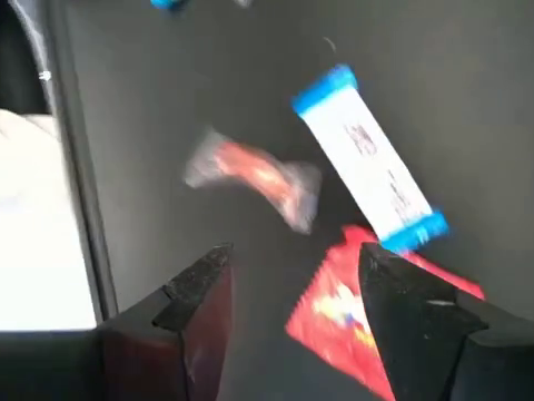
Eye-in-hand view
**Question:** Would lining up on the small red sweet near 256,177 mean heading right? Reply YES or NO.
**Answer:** NO

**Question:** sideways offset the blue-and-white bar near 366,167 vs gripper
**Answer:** I need to move sideways to line up with the blue-and-white bar near 366,167, and the move is 39 millimeters right.

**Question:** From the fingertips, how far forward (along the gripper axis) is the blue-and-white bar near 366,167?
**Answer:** Along the tool axis, the blue-and-white bar near 366,167 sits beyond the tool tip by 75 millimeters.

